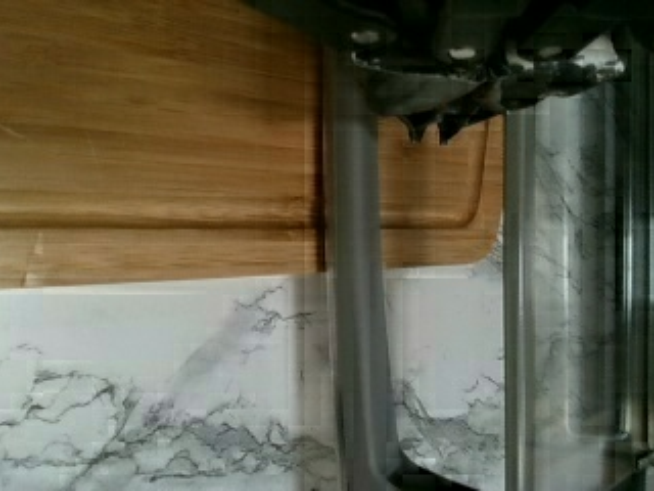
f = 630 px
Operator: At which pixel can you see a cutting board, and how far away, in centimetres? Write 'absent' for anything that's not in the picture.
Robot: (84,131), 16.2 cm
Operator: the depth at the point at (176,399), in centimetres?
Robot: 19.9 cm
